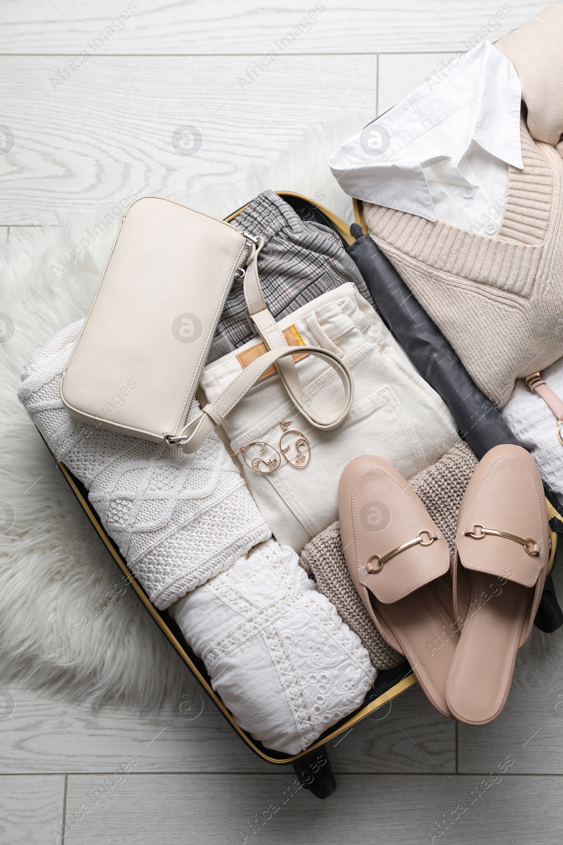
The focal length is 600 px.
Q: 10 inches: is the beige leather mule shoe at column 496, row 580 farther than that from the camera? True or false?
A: True.
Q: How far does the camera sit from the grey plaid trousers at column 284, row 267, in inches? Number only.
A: 23.3
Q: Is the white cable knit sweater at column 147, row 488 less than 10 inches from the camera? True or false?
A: False.
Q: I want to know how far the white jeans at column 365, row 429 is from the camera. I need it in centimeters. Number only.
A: 60.1
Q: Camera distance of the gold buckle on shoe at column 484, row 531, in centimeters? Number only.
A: 57.1
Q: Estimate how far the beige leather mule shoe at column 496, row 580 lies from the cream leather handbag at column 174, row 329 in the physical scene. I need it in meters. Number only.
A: 0.397
